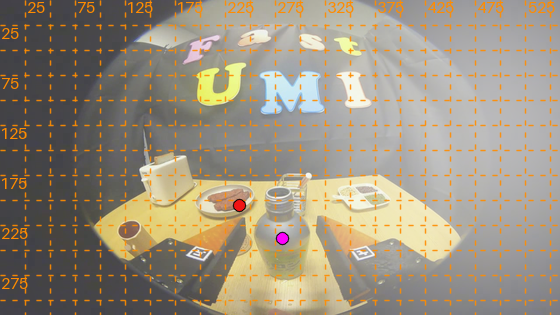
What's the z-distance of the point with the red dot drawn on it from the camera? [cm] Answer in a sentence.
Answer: Seen from the camera, the point with the red dot drawn on it lies at a depth of 38.7cm.
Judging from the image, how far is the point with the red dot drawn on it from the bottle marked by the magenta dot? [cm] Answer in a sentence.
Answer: Going straight from the point with the red dot drawn on it to the bottle marked by the magenta dot covers 30.5cm.
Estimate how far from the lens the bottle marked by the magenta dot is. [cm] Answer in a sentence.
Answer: The bottle marked by the magenta dot has a depth from the camera of 11.6cm.
